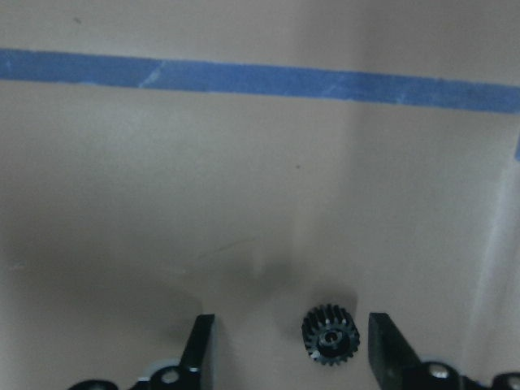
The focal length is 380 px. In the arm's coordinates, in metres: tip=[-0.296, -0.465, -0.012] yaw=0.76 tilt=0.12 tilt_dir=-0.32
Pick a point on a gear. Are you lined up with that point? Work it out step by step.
Gear: at (331, 333)
Spot straight below the gripper: (291, 331)
Error right in the picture ≈ 0.015 m
Error up in the picture ≈ 0.004 m
Picture right, in the arm's axes = (cos(yaw), sin(yaw)) = (cos(0.76), sin(0.76)) = (0.725, 0.689)
Picture up, in the arm's axes = (-sin(yaw), cos(yaw)) = (-0.689, 0.725)
Move = error right × picture right + error up × picture up = 0.015 × (0.725, 0.689) + 0.004 × (-0.689, 0.725) = (0.008, 0.013) m
Goal = tip + move = (-0.296, -0.465) + (0.008, 0.013) = (-0.288, -0.452) m
Length of the move = √(0.008² + 0.013²) = 0.015 m
Lined up (within 0.02 m)? 0.015 < 0.02, so yes
